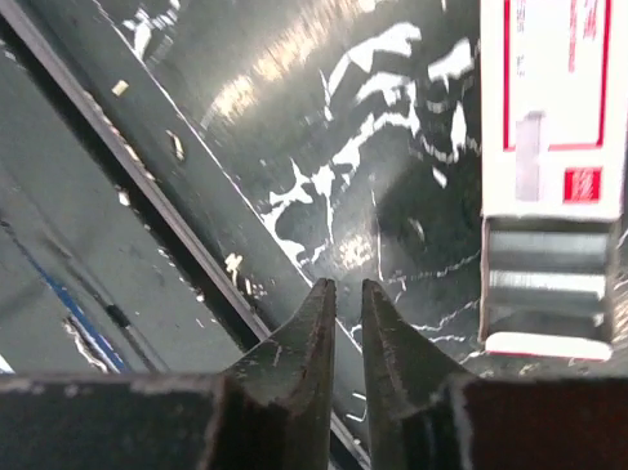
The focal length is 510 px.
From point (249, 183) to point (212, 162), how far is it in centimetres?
3.1

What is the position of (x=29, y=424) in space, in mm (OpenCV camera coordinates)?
(-18, 12, 34)

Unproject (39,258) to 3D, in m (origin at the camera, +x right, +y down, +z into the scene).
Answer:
(-0.121, 0.010, 0.233)

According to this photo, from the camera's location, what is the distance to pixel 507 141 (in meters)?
0.140

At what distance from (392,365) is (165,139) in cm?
16.3

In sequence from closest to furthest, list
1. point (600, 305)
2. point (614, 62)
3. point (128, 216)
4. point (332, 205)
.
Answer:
point (614, 62)
point (600, 305)
point (332, 205)
point (128, 216)

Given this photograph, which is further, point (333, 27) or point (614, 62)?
point (333, 27)

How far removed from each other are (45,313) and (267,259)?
0.109m

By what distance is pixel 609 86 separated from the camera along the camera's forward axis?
13.0 cm

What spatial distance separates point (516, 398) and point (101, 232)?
0.695ft

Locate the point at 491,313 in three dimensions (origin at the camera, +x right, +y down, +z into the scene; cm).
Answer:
(6.1, 2.7, 17.0)

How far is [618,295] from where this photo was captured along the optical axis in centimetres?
15.2

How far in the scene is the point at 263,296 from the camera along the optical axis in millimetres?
222

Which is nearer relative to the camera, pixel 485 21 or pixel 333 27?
pixel 485 21

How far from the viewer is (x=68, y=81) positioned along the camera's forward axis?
21.5 cm

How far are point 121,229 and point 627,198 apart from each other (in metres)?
0.186

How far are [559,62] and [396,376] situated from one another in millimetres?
102

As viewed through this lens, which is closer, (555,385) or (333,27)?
(555,385)

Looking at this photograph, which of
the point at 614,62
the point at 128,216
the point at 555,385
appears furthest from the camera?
the point at 128,216

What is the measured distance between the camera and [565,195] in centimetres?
13.9

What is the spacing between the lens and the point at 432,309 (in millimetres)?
177

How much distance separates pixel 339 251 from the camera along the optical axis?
183mm

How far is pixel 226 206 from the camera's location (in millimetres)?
214
